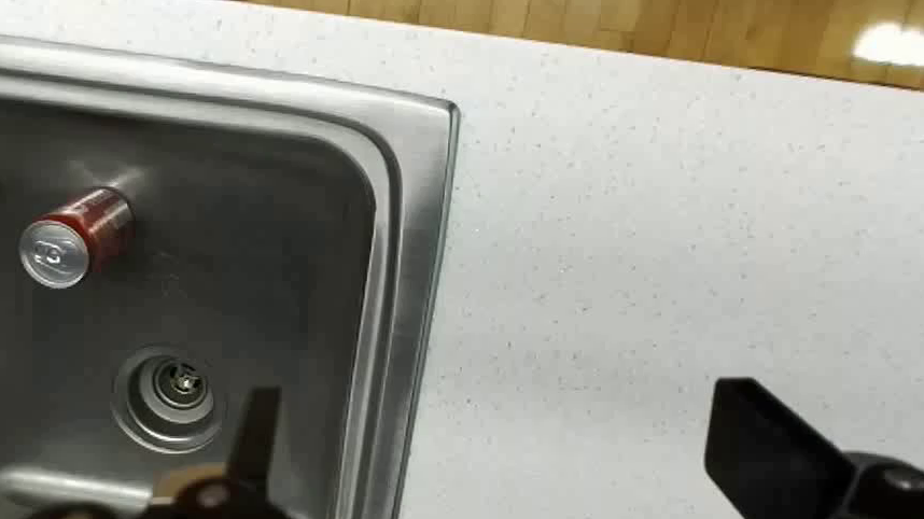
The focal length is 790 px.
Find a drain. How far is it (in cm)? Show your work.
Location: (167, 406)
Edge pixels: (125, 362), (206, 444)
Size in the image = √((206 - 125)² + (444 - 362)²) = 115 px
Actual size ≈ 11.2 cm
Depth = focal length × actual size / size in the image = 790 × 11.2 / 115 = 76.9 cm
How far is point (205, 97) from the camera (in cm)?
52.1
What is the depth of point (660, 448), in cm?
58.6
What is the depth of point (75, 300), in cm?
72.9
